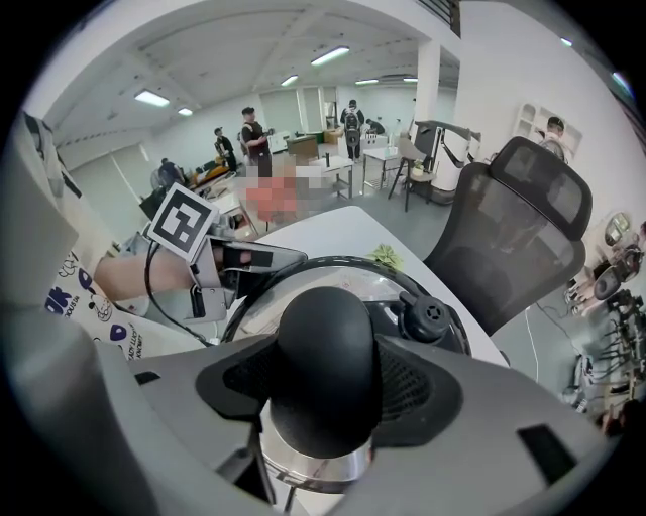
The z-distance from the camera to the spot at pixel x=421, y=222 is 165.7 cm.
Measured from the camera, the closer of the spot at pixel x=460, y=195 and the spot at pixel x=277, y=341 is the spot at pixel x=277, y=341.
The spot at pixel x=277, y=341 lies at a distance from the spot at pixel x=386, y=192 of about 249.4 cm.
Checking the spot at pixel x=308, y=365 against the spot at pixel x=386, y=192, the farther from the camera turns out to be the spot at pixel x=386, y=192.
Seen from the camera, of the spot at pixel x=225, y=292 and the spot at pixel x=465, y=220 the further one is the spot at pixel x=465, y=220.
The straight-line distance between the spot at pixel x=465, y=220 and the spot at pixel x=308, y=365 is 65.7 cm.
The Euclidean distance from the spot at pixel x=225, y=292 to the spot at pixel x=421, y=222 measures 201.9 cm.
